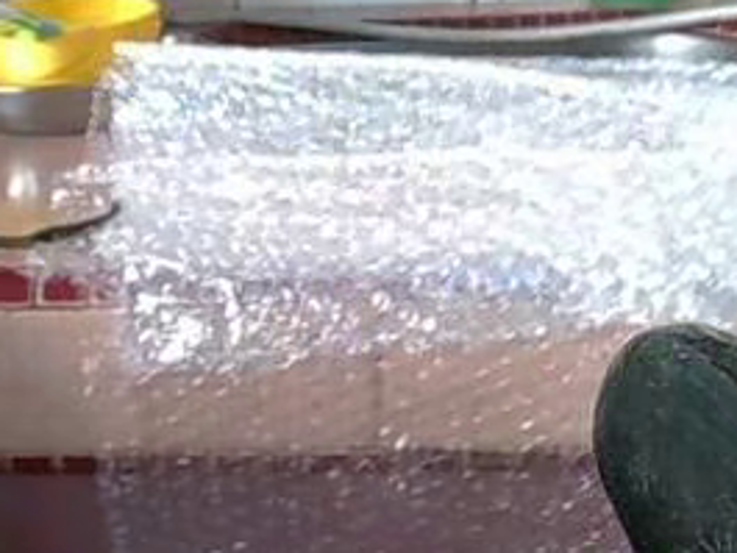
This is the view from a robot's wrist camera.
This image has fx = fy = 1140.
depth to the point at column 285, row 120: 473 millimetres.
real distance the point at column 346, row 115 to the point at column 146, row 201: 100 millimetres.
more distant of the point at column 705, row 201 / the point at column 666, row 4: The point at column 666, row 4.
